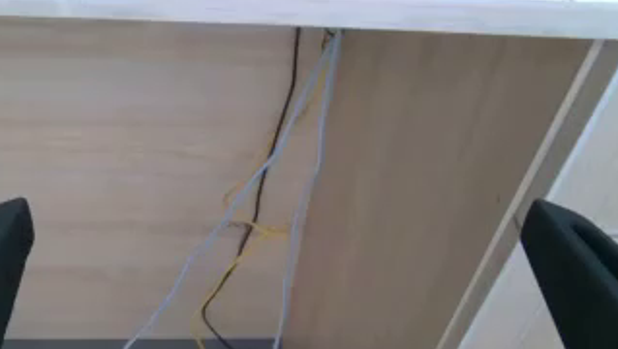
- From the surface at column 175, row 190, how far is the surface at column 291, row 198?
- 181 mm.
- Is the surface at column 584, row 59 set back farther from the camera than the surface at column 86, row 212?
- No.
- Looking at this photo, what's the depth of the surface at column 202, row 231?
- 1044 mm.
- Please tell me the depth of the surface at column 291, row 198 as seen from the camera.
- 1008 mm.
